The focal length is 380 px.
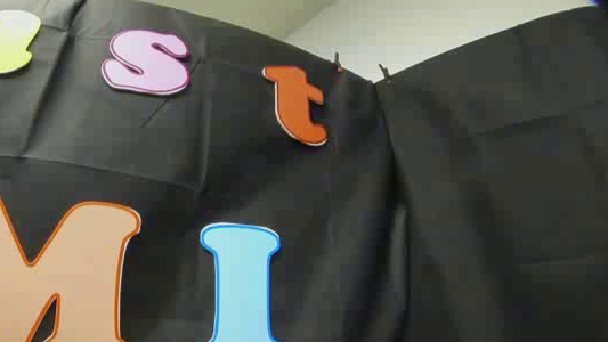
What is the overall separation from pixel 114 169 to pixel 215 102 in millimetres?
336

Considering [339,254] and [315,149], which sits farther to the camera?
[315,149]

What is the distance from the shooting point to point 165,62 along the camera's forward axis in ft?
2.691

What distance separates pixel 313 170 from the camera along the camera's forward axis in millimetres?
952

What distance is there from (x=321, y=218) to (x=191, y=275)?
377 millimetres

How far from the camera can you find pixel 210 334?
56.0 cm

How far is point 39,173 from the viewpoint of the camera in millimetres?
499

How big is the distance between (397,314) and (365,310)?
129mm

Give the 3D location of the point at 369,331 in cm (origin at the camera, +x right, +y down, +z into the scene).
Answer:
(18.3, 41.2, 80.5)

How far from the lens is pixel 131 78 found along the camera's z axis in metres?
0.733

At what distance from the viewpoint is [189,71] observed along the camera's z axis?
85.6cm

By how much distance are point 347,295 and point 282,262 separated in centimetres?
18.9

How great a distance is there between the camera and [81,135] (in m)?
0.585

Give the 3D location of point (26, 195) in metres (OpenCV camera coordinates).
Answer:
(-0.441, 0.023, 0.468)

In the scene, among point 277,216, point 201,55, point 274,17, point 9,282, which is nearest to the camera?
point 9,282

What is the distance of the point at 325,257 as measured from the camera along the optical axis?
0.827 m

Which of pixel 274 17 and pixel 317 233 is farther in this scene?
pixel 274 17

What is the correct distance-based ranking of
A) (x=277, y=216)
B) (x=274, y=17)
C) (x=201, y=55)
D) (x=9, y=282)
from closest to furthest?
(x=9, y=282) → (x=277, y=216) → (x=201, y=55) → (x=274, y=17)

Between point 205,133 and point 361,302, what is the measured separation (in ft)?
1.827

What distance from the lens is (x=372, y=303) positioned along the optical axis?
0.852 meters

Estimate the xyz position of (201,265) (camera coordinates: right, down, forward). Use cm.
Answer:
(-18.4, 19.4, 62.3)

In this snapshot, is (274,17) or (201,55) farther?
(274,17)

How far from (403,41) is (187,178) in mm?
1350
